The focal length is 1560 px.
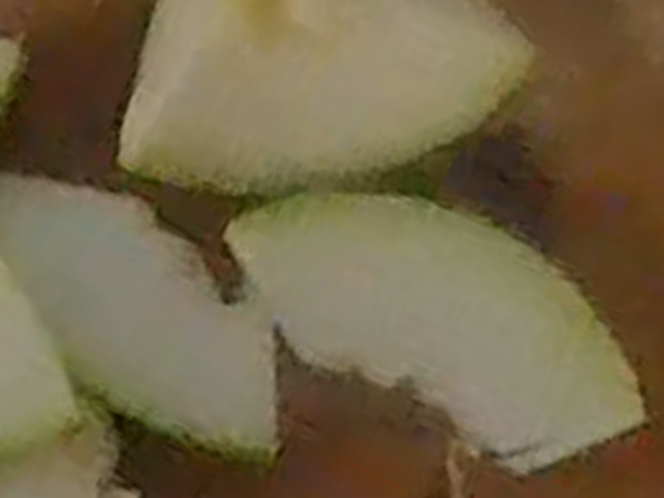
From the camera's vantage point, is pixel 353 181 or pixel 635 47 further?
pixel 635 47

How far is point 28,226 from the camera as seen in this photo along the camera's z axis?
1.674ft

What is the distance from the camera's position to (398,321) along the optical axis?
1.674 feet

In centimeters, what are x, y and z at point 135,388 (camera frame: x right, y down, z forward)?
(-6.1, 4.3, 48.5)

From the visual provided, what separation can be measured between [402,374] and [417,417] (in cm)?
1.5

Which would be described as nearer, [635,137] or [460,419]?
[460,419]

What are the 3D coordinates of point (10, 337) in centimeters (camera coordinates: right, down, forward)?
(-10.0, 2.8, 48.5)

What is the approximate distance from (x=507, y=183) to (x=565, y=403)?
8.3 centimetres

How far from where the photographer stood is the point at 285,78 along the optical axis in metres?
0.492

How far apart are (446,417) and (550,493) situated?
0.039m

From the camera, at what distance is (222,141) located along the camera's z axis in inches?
19.55

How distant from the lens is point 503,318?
0.507 meters

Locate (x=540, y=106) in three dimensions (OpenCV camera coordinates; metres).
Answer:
(0.074, -0.051, 0.556)

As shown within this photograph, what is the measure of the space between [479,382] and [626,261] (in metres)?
0.070

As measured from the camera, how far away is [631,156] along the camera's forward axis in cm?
55.1

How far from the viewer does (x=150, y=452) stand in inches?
18.85

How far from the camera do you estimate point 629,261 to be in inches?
20.87

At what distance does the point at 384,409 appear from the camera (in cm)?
50.0

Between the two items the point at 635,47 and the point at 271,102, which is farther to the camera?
the point at 635,47

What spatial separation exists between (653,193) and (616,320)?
0.054 metres

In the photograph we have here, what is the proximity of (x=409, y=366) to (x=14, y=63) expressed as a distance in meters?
0.175
